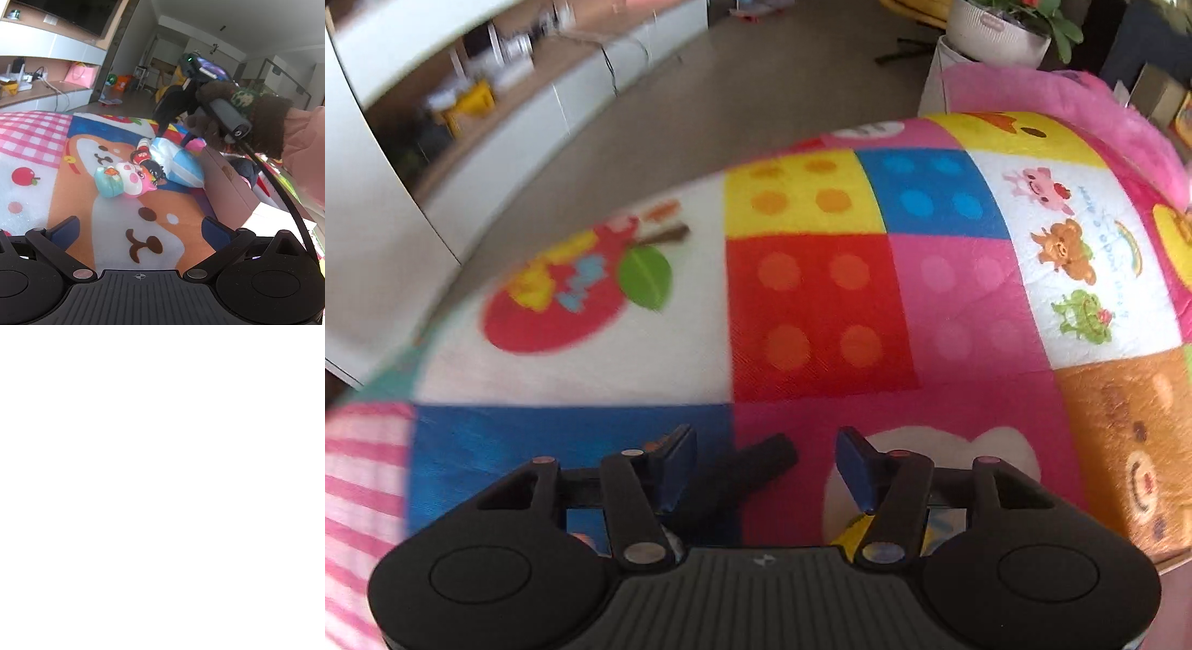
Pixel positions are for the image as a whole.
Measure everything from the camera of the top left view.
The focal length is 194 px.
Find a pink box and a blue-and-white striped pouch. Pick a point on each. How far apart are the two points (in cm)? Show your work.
Pink box: pixel (230, 186), depth: about 24.9 cm
Blue-and-white striped pouch: pixel (175, 163), depth: about 28.8 cm
Difference in the image plane: about 7.9 cm
Depth difference = 28.8 - 24.9 = 3.9 cm
Distance = sqrt(difference in the image plane^2 + depth difference^2) = sqrt(7.9^2 + 3.9^2) = 8.8 cm
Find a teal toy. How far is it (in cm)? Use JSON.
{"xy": [108, 181], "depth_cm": 19.9}
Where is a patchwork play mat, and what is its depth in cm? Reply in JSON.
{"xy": [10, 165], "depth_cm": 18.2}
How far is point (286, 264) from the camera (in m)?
0.052
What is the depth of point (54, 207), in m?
0.169
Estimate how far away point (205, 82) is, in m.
0.271
